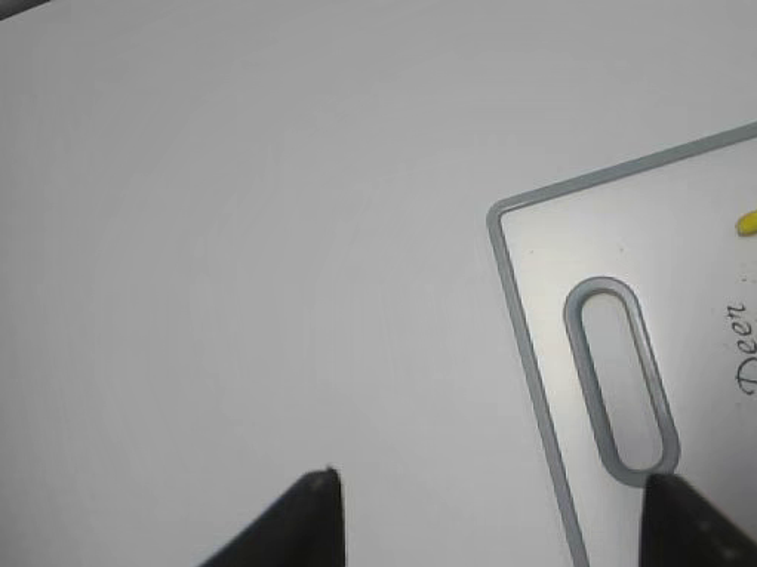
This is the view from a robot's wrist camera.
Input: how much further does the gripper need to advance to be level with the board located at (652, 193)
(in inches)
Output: 11.1
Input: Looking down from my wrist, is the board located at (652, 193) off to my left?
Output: nope
